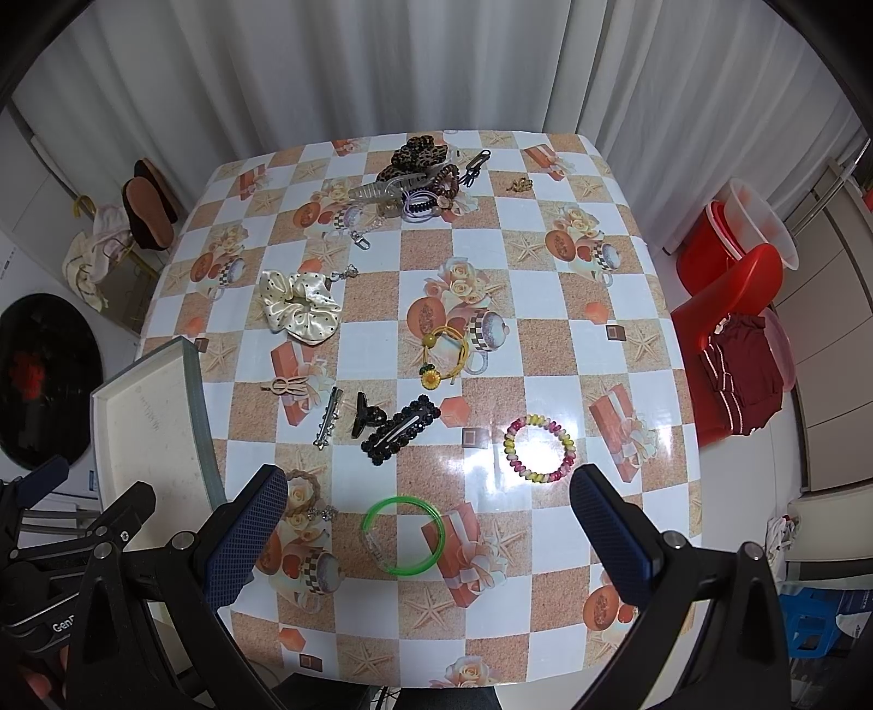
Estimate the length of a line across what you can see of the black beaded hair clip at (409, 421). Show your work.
True size ≈ 8.0 cm
Edges: (369, 456), (432, 402)
Size in pixels = √((432 - 369)² + (456 - 402)²) = 83 px
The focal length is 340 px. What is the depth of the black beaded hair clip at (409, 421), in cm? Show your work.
Distance from the camera = focal length · true size / size in pixels = 340 · 8.0 / 83 = 32.8 cm
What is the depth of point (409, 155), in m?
0.400
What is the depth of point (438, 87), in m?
0.518
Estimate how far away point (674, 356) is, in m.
0.327
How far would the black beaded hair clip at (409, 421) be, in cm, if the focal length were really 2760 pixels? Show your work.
Distance from the camera = focal length · true size / size in pixels = 2760 · 8.0 / 83 = 266.0 cm
